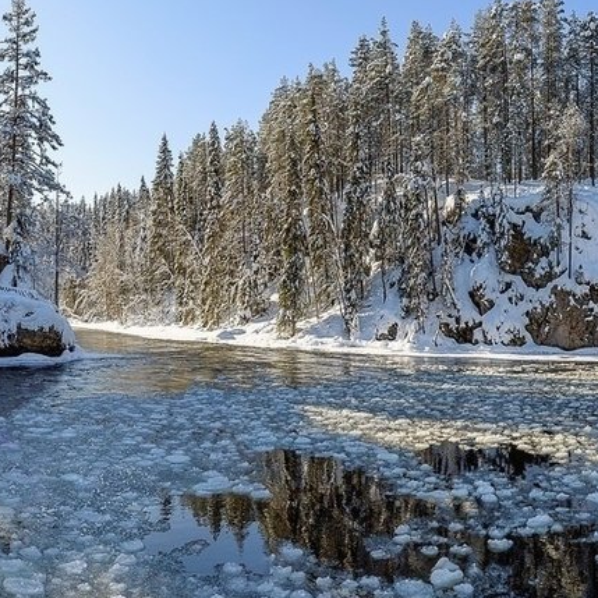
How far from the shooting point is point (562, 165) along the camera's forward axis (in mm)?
46727

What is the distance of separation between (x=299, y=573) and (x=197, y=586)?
3.15ft

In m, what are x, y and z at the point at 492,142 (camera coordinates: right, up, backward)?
(15.37, 12.17, -57.71)

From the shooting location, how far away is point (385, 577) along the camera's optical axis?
22.1 feet

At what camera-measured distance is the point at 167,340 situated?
2178 inches

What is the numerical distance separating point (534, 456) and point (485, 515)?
3976 millimetres

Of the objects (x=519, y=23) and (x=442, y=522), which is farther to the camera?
(x=519, y=23)

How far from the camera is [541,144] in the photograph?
62.2 meters

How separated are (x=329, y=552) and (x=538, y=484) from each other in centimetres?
405

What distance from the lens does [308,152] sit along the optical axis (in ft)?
167

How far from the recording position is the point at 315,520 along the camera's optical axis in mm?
8738

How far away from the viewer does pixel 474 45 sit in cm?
6403

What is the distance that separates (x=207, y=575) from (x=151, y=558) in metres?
0.79

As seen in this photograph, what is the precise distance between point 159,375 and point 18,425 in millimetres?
11495

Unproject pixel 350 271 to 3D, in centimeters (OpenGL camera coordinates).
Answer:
(357, 176, -4918)

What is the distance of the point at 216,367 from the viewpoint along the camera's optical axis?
31372 millimetres

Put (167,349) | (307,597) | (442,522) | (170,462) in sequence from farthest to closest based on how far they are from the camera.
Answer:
(167,349) > (170,462) > (442,522) > (307,597)

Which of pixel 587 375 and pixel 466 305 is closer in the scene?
pixel 587 375

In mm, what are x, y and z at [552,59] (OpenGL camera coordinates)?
(20660, 19268, -59474)

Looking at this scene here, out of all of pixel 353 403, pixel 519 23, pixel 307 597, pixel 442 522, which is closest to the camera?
pixel 307 597

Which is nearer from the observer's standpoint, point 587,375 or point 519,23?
point 587,375

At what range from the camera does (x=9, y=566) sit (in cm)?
725

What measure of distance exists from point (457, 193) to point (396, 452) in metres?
42.2
